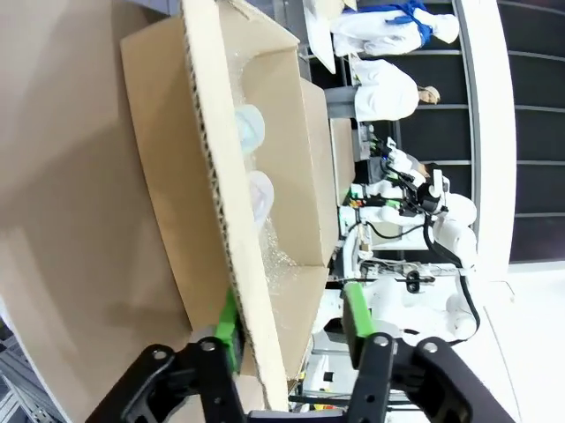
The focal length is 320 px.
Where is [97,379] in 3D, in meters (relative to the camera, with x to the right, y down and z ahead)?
(-0.145, 0.128, 0.199)

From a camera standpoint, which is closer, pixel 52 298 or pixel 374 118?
pixel 52 298

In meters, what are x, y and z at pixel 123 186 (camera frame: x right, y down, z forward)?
(-0.133, -0.025, 0.246)

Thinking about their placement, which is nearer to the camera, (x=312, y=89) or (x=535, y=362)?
(x=312, y=89)

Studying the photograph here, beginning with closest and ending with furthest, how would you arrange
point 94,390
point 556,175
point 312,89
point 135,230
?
point 94,390 < point 135,230 < point 312,89 < point 556,175

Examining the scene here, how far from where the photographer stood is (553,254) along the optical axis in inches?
162.29

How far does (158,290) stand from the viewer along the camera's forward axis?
0.925ft

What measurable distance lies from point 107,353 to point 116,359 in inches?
0.49

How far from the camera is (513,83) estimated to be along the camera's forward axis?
360.7cm

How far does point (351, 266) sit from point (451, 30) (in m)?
2.00

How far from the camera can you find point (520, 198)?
412.0cm

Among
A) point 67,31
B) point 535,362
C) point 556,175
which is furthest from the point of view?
point 556,175

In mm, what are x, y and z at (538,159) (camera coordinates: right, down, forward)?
(4026, -885, 3816)

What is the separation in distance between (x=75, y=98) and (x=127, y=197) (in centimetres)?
9.5

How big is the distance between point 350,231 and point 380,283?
1155mm

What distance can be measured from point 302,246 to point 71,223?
0.40 meters

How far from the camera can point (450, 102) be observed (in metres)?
4.18

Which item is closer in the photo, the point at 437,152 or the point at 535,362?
the point at 535,362

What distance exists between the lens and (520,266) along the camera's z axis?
4409 mm

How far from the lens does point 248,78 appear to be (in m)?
0.47

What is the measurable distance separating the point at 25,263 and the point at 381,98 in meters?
3.29

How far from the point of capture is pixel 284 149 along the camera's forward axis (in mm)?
495

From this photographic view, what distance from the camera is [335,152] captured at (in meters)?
2.13
